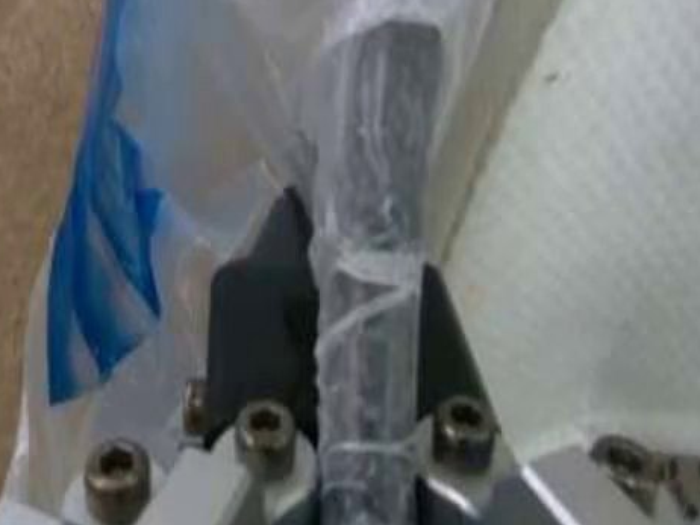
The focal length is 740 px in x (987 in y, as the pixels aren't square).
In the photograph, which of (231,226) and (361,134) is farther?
(231,226)

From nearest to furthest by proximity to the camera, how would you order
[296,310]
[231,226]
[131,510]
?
[131,510] < [296,310] < [231,226]

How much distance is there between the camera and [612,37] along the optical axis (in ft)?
0.47

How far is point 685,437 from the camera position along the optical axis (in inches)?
7.54

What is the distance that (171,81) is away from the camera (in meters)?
0.13

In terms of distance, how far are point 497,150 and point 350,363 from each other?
6.6 cm

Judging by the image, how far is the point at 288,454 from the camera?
0.10 metres

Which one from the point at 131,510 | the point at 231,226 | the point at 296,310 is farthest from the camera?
the point at 231,226

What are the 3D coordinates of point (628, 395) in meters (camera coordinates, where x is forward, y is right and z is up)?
(0.189, 0.066, -0.024)

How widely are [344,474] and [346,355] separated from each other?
1.1 cm

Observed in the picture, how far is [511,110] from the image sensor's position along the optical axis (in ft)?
0.48

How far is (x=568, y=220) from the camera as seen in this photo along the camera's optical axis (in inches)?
6.28

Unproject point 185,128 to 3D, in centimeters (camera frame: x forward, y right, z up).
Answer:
(13.4, -3.0, 1.9)

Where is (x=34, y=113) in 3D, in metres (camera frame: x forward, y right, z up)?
(0.397, -0.177, 0.063)

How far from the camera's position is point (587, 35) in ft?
0.46

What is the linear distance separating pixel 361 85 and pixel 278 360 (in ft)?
0.10

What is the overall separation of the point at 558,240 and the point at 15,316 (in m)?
0.29

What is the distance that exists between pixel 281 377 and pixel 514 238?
70mm

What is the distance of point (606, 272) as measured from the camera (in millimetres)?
168

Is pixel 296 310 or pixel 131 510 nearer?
pixel 131 510

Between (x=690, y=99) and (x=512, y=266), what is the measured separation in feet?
0.13

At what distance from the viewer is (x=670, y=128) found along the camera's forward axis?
0.15m
